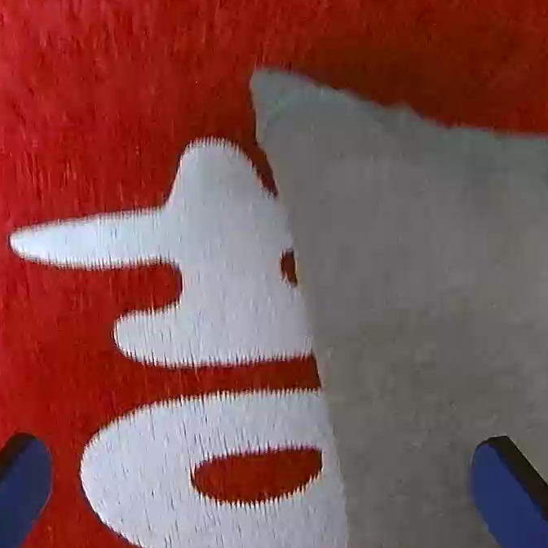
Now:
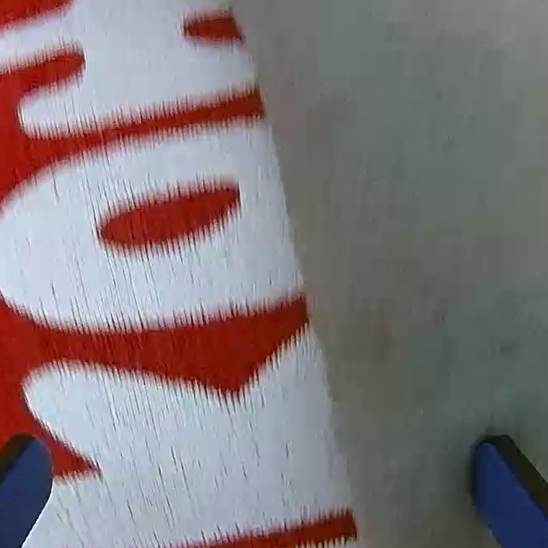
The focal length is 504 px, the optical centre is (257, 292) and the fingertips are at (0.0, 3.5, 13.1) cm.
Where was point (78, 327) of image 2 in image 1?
out of view
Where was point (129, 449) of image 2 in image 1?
out of view
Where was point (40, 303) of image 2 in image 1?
[135, 531]
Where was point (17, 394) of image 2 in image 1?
out of view
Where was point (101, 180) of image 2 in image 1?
[196, 426]
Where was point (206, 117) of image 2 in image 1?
[297, 373]
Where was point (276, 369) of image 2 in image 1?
out of view
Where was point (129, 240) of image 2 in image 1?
[220, 490]
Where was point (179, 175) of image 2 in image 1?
[270, 435]
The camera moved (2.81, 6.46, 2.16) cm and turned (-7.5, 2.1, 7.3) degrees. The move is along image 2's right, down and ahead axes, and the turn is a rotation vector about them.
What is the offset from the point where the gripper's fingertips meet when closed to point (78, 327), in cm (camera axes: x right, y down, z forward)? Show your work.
Same point in image 1: out of view, so can't triangulate
Estimated depth ≈ 14.6 cm
Right of the camera ≈ -5.4 cm
Down from the camera ≈ 1.1 cm
From the fingertips = (right, down, depth) − fingertips = (-5.4, 1.1, 14.6) − (0.0, 3.5, 13.1) = (-5.4, -2.4, 1.5) cm
Between the fingers? no
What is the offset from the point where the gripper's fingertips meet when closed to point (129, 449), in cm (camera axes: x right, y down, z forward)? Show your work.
Same point in image 1: out of view, so can't triangulate
Estimated depth ≈ 13.7 cm
Right of the camera ≈ -3.7 cm
Down from the camera ≈ 4.5 cm
From the fingertips = (right, down, depth) − fingertips = (-3.7, 4.5, 13.7) − (0.0, 3.5, 13.1) = (-3.7, 1.0, 0.6) cm
Between the fingers? maybe
